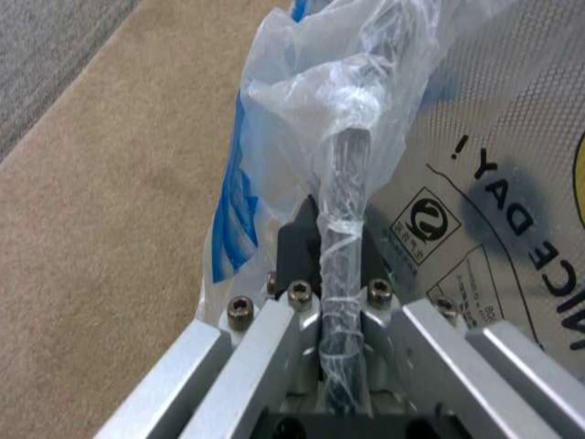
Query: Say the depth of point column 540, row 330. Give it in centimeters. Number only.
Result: 22.0
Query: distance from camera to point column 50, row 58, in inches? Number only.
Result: 17.6
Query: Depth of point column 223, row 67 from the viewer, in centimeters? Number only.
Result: 46.4
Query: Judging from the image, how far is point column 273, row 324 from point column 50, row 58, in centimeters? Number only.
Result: 55.6
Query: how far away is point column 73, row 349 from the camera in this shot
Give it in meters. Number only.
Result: 0.333
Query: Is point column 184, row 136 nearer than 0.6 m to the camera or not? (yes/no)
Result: yes
